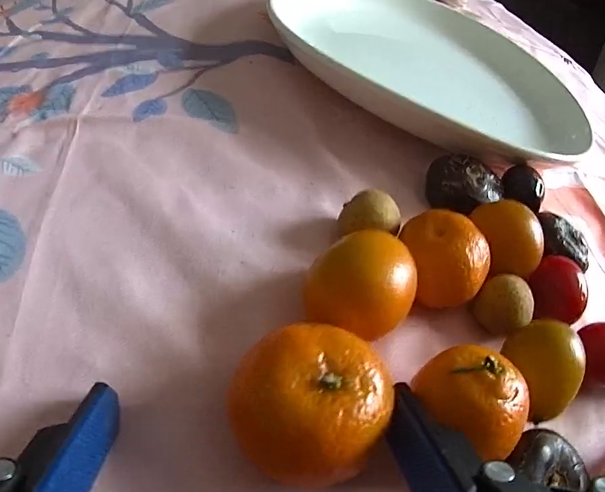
Q1. Depth estimate for the spot at pixel <472, 12>, please. Use a full sentence.
A1. The depth of the spot at pixel <472, 12> is 48.4 cm.

Q2. Ranking the spot at pixel <422, 288> and the spot at pixel <291, 221> by distance from the camera, which comes out farther? Use a full sentence.
A2. Of the two, the spot at pixel <422, 288> and the spot at pixel <291, 221>, the farther is the spot at pixel <291, 221>.

Q3. How far into the scene is the spot at pixel <90, 275>, counting from the camera? Use a full sentence.
A3. The spot at pixel <90, 275> lies at roughly 13.4 cm from the camera.

